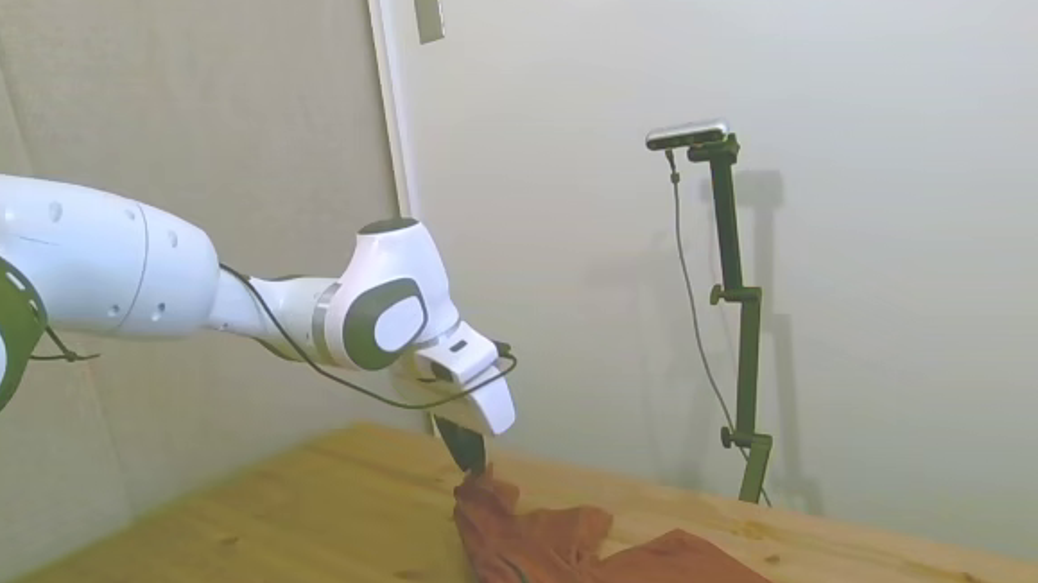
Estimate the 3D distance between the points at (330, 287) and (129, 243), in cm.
24.9
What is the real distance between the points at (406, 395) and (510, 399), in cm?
17.4
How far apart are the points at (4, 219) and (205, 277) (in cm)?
14.0
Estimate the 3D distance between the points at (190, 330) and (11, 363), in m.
0.173
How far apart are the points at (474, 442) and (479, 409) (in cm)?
10.9
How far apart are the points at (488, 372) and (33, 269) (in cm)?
46.0
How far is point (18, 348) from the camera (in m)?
0.413
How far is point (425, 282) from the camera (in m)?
0.771
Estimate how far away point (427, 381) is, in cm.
83.8
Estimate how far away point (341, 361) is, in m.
0.731
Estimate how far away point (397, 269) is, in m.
0.744
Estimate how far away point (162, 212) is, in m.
0.547
